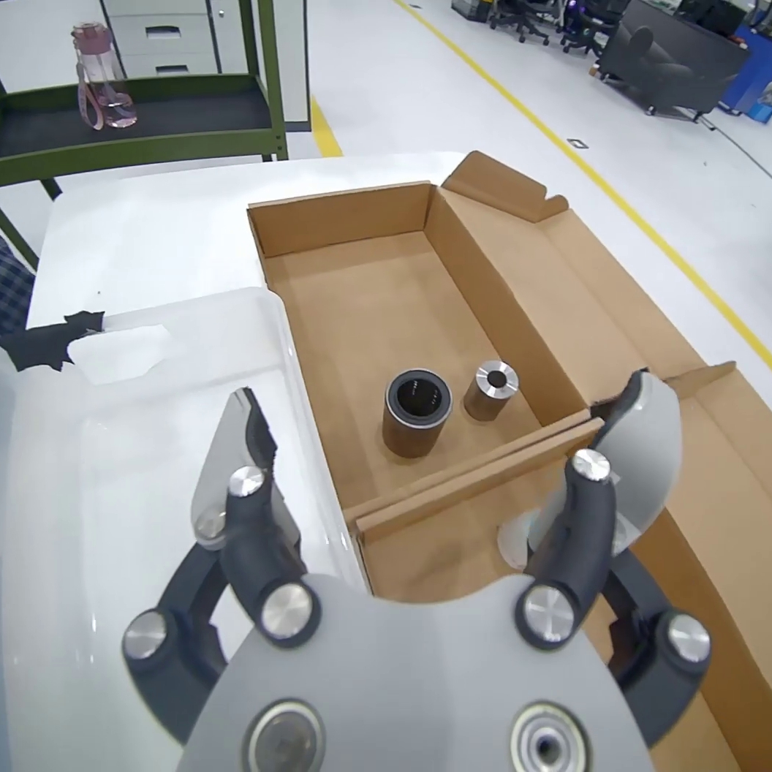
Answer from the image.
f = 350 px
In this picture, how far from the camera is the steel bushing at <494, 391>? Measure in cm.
30.4
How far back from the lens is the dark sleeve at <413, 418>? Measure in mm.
257
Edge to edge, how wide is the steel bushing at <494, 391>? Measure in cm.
3.7
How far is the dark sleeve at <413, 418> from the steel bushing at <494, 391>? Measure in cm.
8.4
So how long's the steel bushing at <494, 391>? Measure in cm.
6.1
